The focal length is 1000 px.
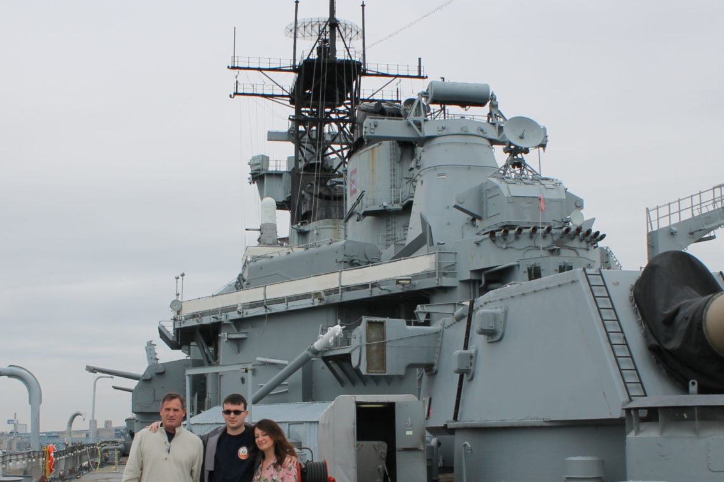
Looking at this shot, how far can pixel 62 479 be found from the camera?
20.1 m

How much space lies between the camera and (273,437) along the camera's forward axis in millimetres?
5161

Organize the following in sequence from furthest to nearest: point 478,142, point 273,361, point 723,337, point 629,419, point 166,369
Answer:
point 166,369 → point 478,142 → point 273,361 → point 723,337 → point 629,419

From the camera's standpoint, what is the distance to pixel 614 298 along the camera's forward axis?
39.6 feet

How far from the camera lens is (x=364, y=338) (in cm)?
1530

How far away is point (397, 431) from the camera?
13.1 m

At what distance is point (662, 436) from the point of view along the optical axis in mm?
7967

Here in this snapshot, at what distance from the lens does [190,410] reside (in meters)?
26.0

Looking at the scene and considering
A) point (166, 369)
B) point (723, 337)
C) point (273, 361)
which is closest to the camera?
point (723, 337)

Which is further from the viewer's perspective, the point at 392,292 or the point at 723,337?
the point at 392,292

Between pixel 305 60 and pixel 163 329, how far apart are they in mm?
15921

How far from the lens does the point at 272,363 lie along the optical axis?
19253mm

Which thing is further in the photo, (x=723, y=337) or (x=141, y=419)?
(x=141, y=419)

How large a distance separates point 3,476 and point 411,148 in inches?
585

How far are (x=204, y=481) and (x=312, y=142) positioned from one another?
34674mm

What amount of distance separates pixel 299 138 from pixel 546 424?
28.4m

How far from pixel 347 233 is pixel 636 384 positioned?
1565cm

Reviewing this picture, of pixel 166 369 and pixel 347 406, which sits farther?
pixel 166 369

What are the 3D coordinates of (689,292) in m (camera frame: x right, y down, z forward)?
(3.67, 0.58, 11.27)

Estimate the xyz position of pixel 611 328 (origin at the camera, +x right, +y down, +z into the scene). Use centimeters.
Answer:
(290, 102, 1165)

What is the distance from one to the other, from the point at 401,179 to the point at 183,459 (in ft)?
64.4

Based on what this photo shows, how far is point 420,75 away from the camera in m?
43.4

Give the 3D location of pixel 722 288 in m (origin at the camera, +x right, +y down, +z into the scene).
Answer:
(4.33, 0.57, 12.07)
